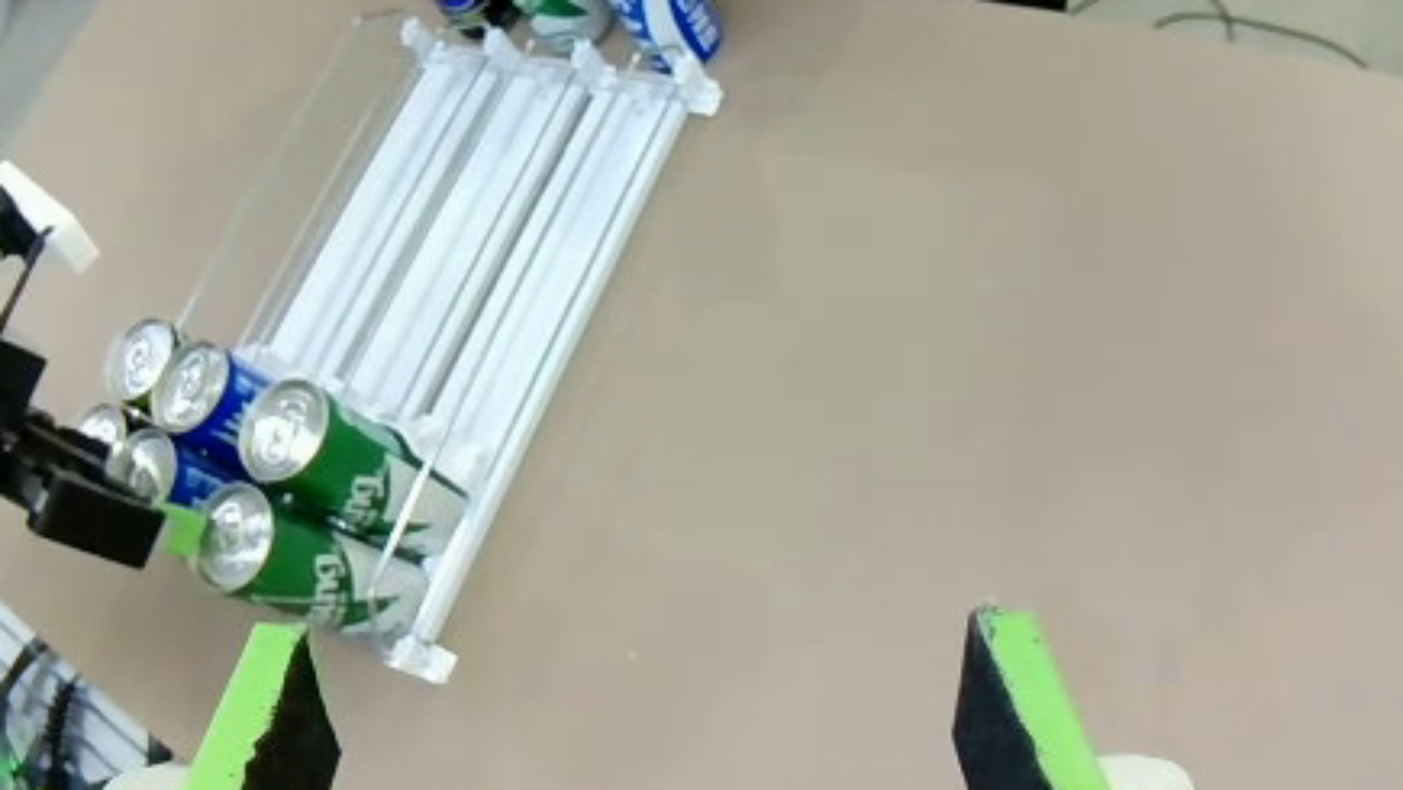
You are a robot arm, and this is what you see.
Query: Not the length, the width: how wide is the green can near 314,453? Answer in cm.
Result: 5.3 cm
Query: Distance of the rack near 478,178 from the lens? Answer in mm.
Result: 736 mm
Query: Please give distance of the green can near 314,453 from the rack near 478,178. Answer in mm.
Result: 268 mm
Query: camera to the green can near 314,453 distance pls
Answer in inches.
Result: 20.1 in
